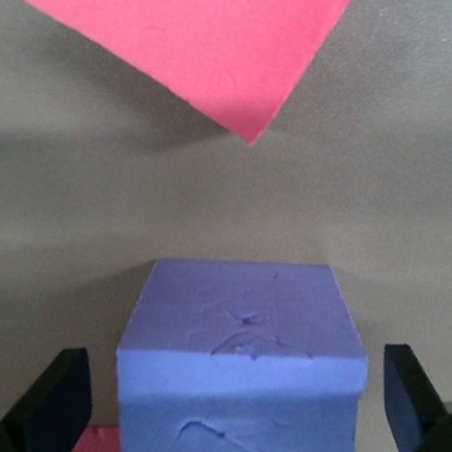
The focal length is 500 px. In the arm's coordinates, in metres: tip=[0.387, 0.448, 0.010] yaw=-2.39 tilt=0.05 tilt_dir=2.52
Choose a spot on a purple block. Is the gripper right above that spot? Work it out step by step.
Purple block: pixel (237, 377)
Spot straight below the gripper: (237, 355)
Gap right in the picture ≈ 0.001 m
Gap up in the picture ≈ 0.019 m (measured parallel to the ground, though from here the point appears below the landing spot)
Picture right, in the arm's axes = (cos(yaw), sin(yaw)) = (cos(-2.39), sin(-2.39)) = (-0.731, -0.683)
Picture up, in the arm's axes = (-sin(yaw), cos(yaw)) = (0.683, -0.731)
Move = gap right × picture right + gap up × picture up = 0.001 × (-0.731, -0.683) + 0.019 × (0.683, -0.731) = (0.012, -0.015) m
Target = tip + move = (0.387, 0.448) + (0.012, -0.015) = (0.399, 0.433) m
Length of the move = √(0.012² + (-0.015)²) = 0.019 m
Lined up (within 0.02 m)? 0.019 < 0.02, so yes
